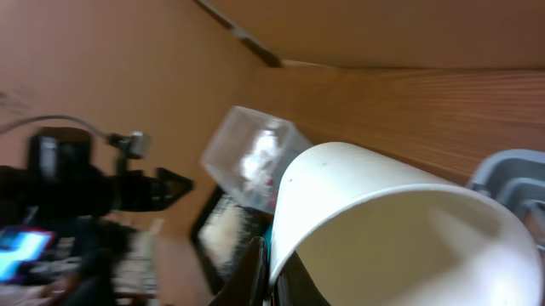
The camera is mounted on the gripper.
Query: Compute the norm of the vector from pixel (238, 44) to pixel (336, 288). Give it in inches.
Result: Approx. 41.3 inches
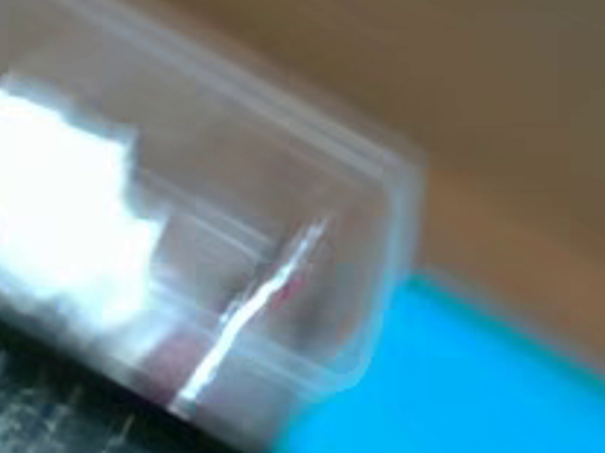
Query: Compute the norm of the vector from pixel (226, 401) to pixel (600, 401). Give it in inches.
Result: Approx. 12.1 inches
